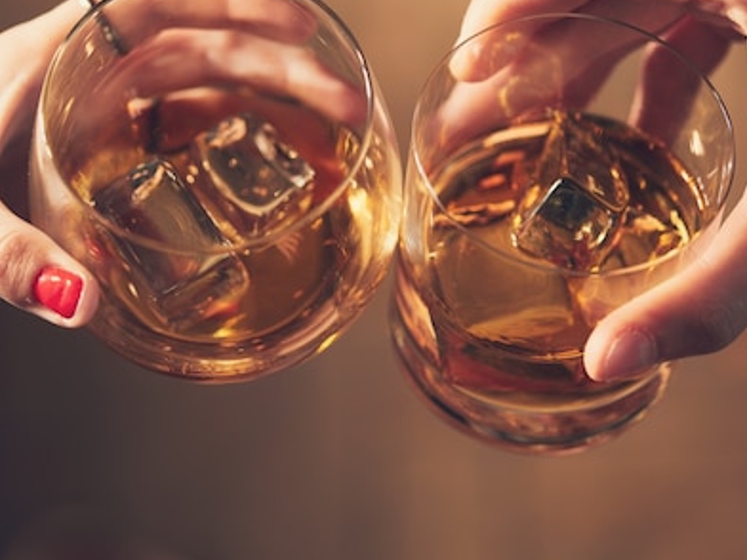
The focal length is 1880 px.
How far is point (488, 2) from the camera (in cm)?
48.2
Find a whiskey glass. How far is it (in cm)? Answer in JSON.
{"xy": [547, 220], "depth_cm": 45.0}
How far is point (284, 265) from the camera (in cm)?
42.5
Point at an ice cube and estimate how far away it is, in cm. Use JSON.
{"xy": [183, 237], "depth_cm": 42.3}
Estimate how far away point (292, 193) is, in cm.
45.0
